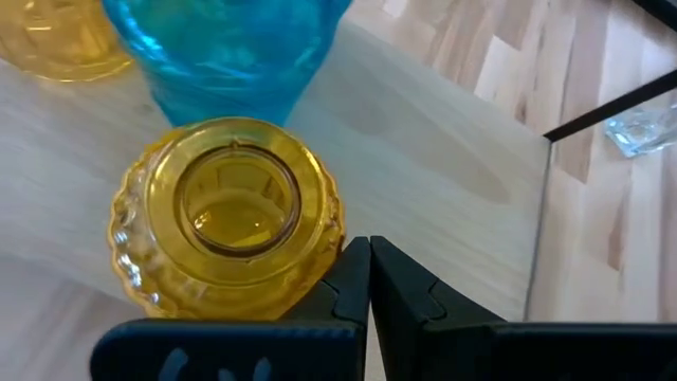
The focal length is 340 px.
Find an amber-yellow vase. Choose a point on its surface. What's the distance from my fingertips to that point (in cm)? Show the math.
Where the fingertips would meet: at (372, 253), depth ~ 11.0 cm
Amber-yellow vase: at (226, 233), depth ~ 9.2 cm
Ahead = object depth - fingertip depth = 9.2 - 11.0 = -1.8 cm
Right of the fingertips ~ -4.1 cm
Down from the fingertips ~ -0.8 cm
Straight-line distance = sqrt(ahead**2 + right**2 + down**2) = sqrt((-1.8)**2 + (-4.1)**2 + (-0.8)**2) = 4.5 cm
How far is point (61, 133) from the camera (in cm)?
14.9
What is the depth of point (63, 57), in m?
0.143
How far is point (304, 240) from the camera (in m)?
0.090
